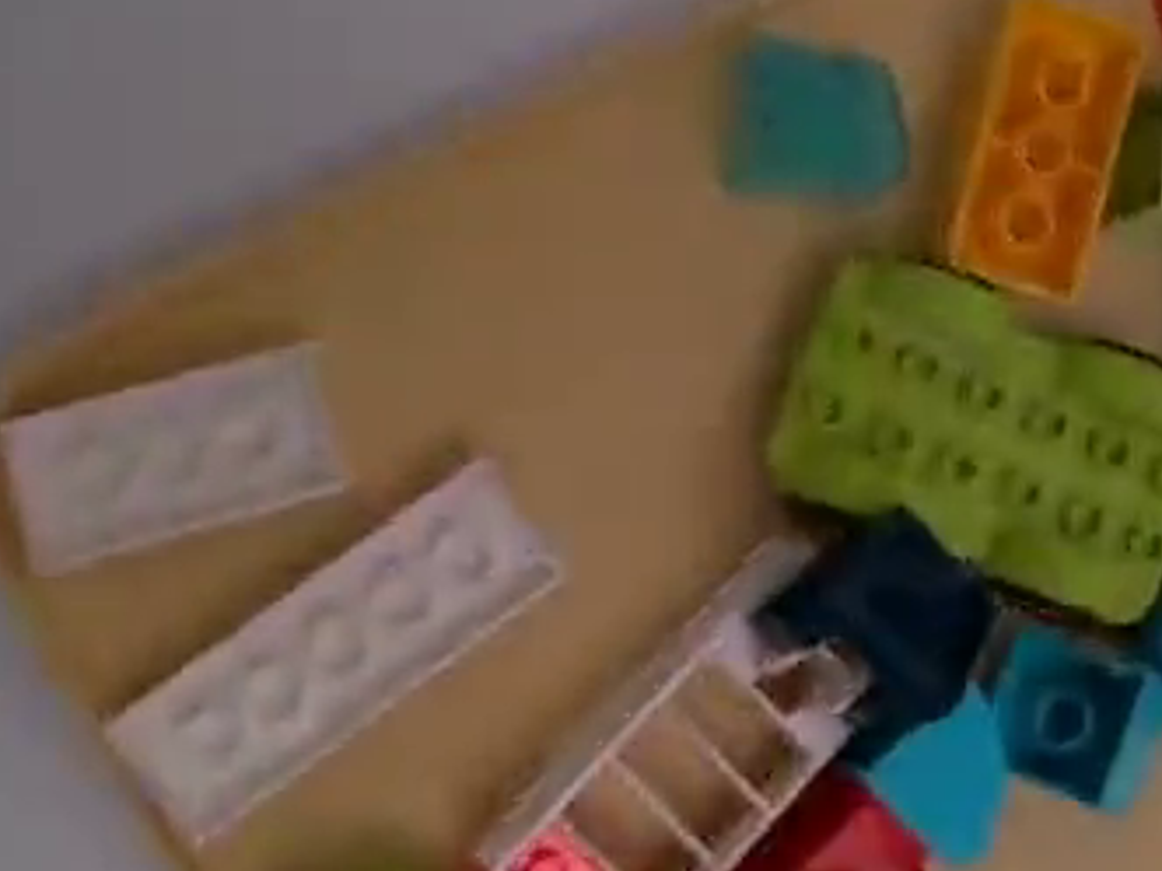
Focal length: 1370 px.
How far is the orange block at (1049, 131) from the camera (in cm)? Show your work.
Real span ≈ 6.8 cm
Opposite edges: (1006, 286), (1084, 10)
Span in pixels = √((1084 - 1006)² + (286 - 10)²) = 287 px
Depth = focal length × real span / span in pixels = 1370 × 6.8 / 287 = 32.5 cm
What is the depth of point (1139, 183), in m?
0.32
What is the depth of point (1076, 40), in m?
0.32
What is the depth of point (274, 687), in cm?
29.2
